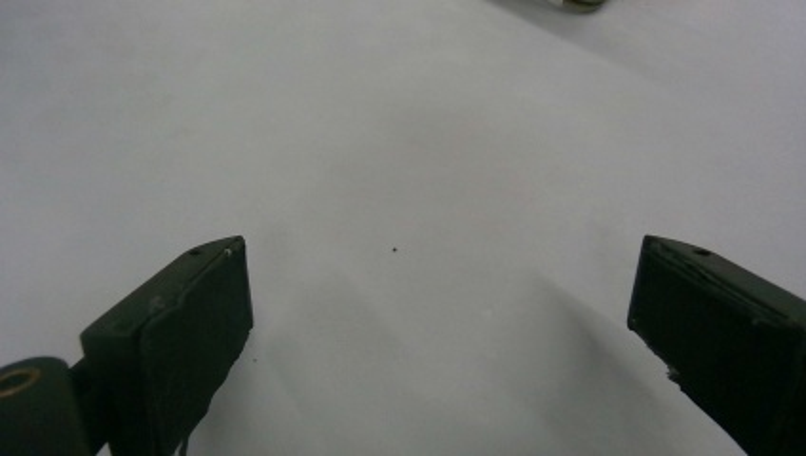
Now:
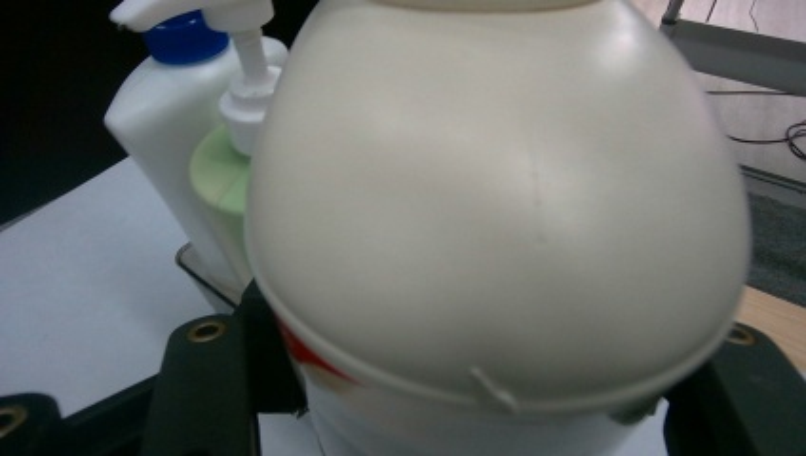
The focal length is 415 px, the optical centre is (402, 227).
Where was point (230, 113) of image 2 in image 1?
out of view
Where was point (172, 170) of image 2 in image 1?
out of view
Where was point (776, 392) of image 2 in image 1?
on the gripper
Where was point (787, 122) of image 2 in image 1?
out of view
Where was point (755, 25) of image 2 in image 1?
out of view
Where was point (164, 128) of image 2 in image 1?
out of view
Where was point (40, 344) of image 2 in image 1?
out of view
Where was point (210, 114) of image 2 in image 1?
out of view
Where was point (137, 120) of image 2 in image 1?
out of view
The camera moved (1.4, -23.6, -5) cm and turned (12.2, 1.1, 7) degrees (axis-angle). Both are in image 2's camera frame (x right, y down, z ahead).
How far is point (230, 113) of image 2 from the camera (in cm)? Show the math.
In image 1: out of view, so can't triangulate
Depth ≈ 16.1 cm
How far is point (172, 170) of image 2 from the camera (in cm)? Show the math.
In image 1: out of view, so can't triangulate
Depth ≈ 20.9 cm
